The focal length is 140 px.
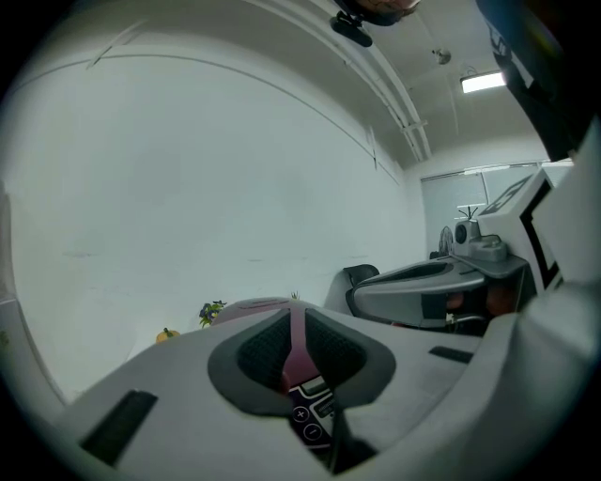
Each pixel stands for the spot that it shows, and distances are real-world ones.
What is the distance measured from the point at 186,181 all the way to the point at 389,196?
6.463 ft

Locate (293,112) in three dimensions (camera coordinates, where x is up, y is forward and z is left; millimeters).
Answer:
(848, 751, 42)

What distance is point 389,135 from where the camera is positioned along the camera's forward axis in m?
1.815

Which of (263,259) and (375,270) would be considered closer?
(263,259)

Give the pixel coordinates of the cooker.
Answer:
(252, 308)

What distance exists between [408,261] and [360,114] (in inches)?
91.64

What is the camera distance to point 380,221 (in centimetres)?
137.5

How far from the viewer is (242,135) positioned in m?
0.568

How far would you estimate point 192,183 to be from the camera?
452 mm

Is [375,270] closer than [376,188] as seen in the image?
Yes

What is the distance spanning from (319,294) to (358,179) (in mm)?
999

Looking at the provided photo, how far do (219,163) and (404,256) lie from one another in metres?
2.477

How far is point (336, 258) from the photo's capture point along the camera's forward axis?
91.9cm

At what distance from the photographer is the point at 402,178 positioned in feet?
6.916

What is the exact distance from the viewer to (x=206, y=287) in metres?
0.475

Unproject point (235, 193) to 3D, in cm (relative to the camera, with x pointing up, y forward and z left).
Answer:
(19.6, 55.6, 27.4)

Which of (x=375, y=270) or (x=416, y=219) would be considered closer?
(x=375, y=270)

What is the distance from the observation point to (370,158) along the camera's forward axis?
135.6cm
